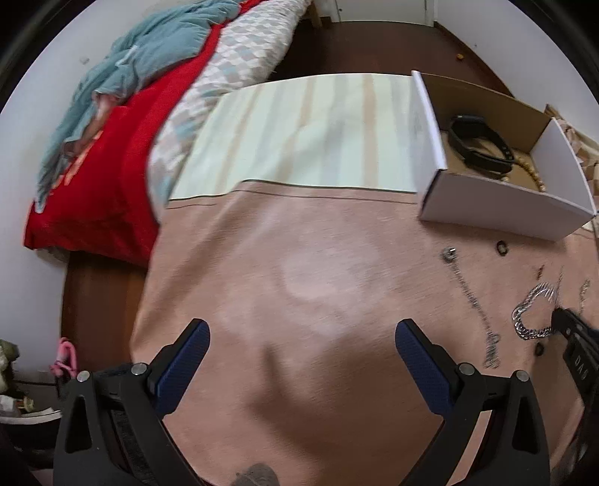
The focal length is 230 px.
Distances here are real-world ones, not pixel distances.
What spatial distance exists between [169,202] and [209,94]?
195mm

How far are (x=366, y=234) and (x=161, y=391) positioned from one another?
168 millimetres

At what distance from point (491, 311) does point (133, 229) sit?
1.540 feet

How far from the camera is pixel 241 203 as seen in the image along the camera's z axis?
20.1 cm

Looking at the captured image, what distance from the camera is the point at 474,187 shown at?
0.355 ft

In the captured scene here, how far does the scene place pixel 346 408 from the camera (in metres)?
0.142

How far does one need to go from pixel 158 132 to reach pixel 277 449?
1.280ft

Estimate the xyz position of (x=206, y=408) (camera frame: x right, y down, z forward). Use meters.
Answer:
(-0.086, 0.140, 0.161)

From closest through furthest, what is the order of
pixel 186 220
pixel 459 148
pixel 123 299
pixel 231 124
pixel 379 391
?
1. pixel 379 391
2. pixel 459 148
3. pixel 186 220
4. pixel 231 124
5. pixel 123 299

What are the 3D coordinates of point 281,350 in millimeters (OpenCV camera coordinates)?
(-15, 75, 166)

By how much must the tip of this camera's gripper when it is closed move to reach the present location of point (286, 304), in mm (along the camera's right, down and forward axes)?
(-11, 5, 45)

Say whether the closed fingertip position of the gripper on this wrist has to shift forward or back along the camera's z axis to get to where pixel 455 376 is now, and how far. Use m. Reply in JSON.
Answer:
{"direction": "back", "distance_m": 0.071}

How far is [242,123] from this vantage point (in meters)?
0.256

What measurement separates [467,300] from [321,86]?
0.300m

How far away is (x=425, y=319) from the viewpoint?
0.486ft

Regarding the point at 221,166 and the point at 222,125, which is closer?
the point at 221,166

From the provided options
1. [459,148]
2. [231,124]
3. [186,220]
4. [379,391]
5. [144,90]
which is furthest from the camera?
[144,90]

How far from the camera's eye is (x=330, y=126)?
21.1 cm

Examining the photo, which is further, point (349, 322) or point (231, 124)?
point (231, 124)

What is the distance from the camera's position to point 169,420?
0.531 ft

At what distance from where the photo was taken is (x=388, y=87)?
0.722 feet

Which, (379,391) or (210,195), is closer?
(379,391)

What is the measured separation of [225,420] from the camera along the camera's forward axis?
0.507 feet

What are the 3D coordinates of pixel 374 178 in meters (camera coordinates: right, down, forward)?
(0.065, -0.067, 0.190)

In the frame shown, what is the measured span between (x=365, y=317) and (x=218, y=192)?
0.617 feet

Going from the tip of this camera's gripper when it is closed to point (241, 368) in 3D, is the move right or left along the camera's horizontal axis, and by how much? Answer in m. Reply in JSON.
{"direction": "left", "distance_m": 0.049}

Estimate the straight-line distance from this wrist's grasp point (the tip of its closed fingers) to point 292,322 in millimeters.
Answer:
44
